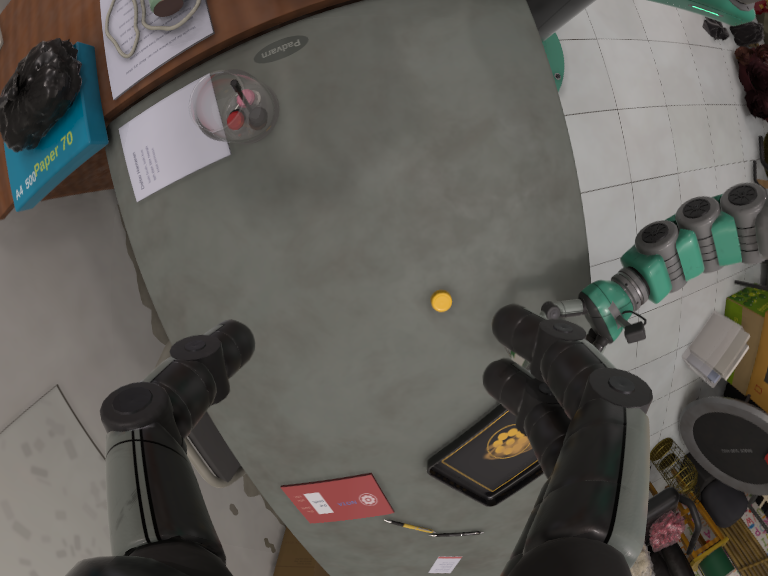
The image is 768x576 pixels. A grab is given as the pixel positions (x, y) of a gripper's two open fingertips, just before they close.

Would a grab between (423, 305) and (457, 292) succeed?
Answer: Yes

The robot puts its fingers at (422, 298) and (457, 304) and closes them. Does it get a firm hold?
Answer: Yes

